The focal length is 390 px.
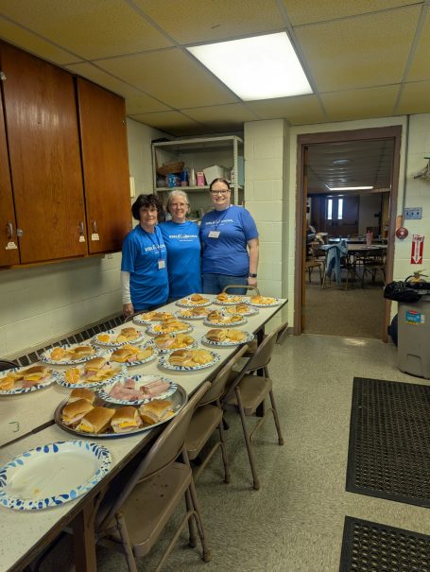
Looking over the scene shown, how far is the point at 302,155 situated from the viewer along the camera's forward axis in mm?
4469

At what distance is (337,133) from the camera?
4.27 m

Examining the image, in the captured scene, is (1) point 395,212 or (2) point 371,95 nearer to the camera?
(2) point 371,95

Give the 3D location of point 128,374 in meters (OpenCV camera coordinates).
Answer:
(-0.37, 0.38, 1.65)

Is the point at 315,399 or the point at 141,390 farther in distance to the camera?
the point at 315,399

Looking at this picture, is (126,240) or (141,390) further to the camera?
(126,240)

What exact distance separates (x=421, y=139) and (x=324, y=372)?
2606mm

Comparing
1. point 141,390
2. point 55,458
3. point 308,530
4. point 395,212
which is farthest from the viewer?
point 395,212

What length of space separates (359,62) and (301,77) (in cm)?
42

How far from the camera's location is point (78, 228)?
106 inches

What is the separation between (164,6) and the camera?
187 cm

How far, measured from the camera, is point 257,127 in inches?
164

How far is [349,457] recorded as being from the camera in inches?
92.4

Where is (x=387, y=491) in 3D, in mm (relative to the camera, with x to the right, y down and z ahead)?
(906, 1080, 2043)

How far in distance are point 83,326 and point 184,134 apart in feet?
8.78

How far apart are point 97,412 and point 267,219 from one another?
11.2ft

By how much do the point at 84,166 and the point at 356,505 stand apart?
265 cm

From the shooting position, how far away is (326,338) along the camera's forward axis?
15.3ft

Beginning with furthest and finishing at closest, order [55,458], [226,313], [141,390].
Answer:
[226,313] → [141,390] → [55,458]

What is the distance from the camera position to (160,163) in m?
4.39

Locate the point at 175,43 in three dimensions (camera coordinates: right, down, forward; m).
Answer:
(-0.23, -1.42, 2.26)

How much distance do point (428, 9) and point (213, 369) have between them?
2.06 meters

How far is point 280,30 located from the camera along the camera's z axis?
2.14m
